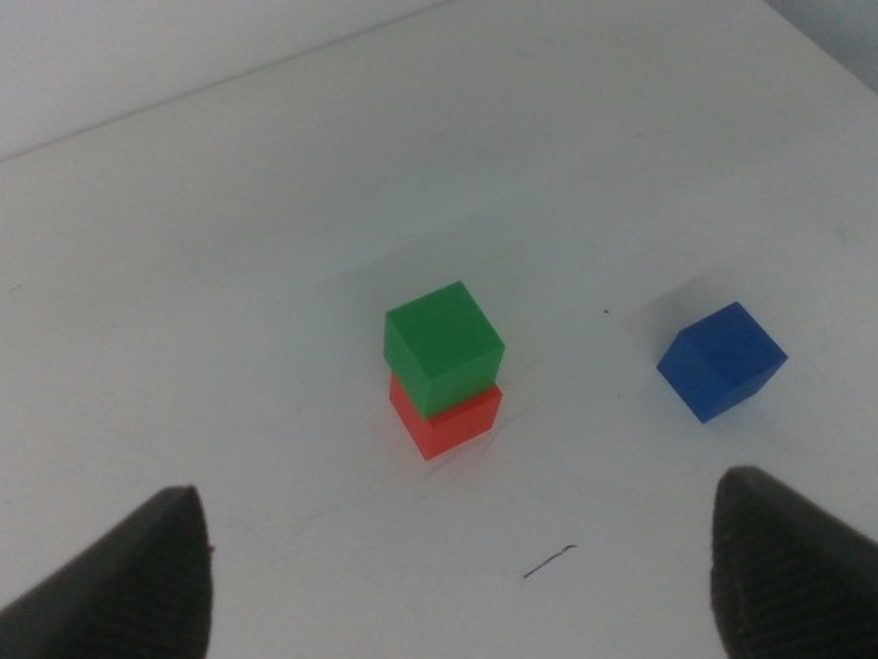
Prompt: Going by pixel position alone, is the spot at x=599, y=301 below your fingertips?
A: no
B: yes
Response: A

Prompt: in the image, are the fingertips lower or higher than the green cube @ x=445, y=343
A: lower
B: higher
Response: A

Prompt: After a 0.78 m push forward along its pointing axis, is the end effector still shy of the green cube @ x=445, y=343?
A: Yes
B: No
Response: B

